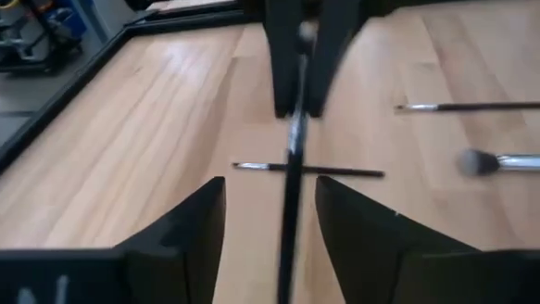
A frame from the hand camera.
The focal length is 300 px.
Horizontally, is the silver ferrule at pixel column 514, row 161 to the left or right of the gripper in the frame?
right
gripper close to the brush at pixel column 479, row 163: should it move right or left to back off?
left
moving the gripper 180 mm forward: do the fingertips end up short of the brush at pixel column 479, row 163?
no
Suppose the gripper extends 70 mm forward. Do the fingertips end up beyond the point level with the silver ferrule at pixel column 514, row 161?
no
